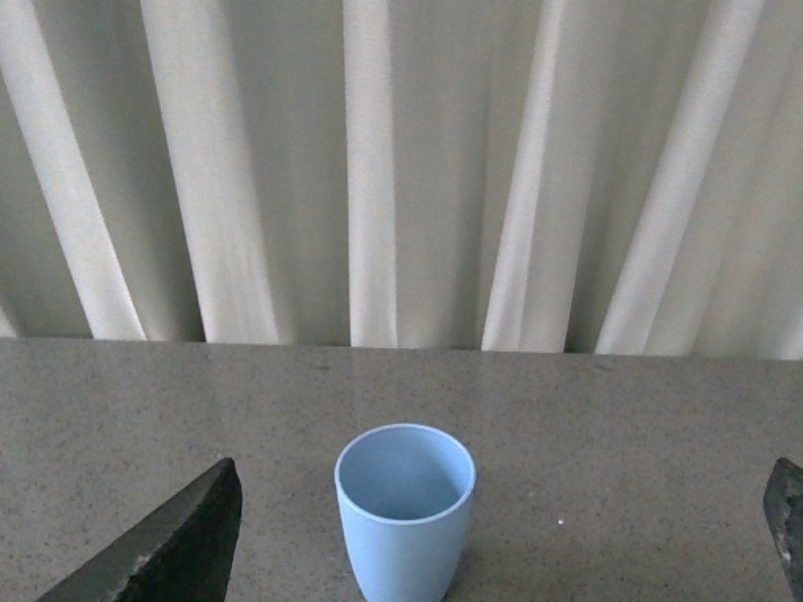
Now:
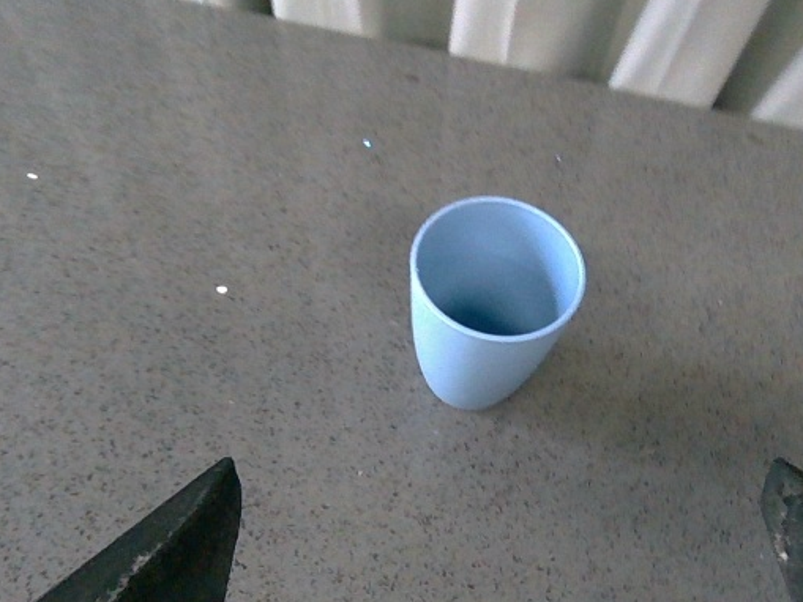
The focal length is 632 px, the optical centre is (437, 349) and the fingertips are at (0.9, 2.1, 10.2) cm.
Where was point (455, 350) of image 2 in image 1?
[383, 543]
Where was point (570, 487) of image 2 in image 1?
out of view
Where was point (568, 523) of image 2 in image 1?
out of view
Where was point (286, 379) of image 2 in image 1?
out of view
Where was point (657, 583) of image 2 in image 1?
out of view
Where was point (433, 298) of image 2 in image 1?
[357, 504]
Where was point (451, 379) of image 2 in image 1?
[387, 579]
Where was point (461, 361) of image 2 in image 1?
[390, 553]
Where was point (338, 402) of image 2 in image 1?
out of view
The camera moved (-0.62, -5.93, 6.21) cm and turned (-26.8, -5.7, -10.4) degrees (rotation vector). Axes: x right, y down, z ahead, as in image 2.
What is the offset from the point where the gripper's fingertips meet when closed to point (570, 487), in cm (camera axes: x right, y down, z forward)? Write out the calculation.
Same point in image 1: out of view, so can't triangulate
Depth by eye ≈ 33.4 cm
Right of the camera = (x − centre x) × depth ÷ focal length = (570 − 437) × 33.4 ÷ 632 = 7.0 cm
Down from the camera = (y − centre y) × depth ÷ focal length = (487 − 349) × 33.4 ÷ 632 = 7.3 cm
From the fingertips = (right, down, depth) − fingertips = (7.0, 7.3, 33.4) − (0.9, 2.1, 10.2) = (6.1, 5.2, 23.2) cm
Between the fingers? no
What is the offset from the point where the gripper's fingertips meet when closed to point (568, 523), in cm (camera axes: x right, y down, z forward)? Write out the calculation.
Same point in image 1: out of view, so can't triangulate
Depth by eye ≈ 32.4 cm
Right of the camera = (x − centre x) × depth ÷ focal length = (568 − 437) × 32.4 ÷ 632 = 6.7 cm
Down from the camera = (y − centre y) × depth ÷ focal length = (523 − 349) × 32.4 ÷ 632 = 8.9 cm
From the fingertips = (right, down, depth) − fingertips = (6.7, 8.9, 32.4) − (0.9, 2.1, 10.2) = (5.8, 6.8, 22.2) cm
Between the fingers? no
